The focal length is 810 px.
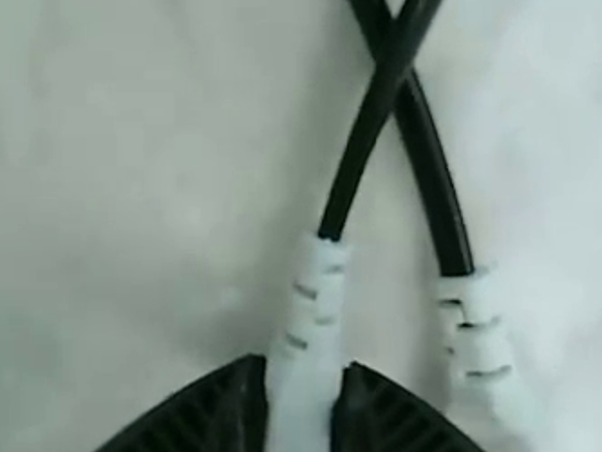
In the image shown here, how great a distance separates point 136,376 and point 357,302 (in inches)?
1.39

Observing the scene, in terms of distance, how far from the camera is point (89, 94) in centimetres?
10.3

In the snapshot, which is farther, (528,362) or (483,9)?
(528,362)

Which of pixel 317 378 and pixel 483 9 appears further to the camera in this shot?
pixel 317 378

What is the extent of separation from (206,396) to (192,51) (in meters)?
0.05

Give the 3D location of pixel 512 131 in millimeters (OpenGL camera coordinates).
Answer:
(26, 12, -101)

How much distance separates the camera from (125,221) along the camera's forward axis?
4.34 inches

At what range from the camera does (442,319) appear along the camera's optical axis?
114 mm

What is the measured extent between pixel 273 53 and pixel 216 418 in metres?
0.05

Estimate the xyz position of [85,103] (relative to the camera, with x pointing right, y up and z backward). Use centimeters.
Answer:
(-2.6, 1.5, -10.4)

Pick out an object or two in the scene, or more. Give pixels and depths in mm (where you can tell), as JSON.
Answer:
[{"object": "black cord", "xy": [364, 140]}, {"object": "white two-prong plug", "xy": [297, 434], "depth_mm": 116}]

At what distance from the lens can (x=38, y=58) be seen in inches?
3.99

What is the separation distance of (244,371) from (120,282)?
0.02 m

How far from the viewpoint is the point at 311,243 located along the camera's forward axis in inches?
4.25

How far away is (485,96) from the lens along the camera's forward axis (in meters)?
0.10

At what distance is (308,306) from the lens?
111mm

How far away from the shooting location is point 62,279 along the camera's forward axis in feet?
0.38
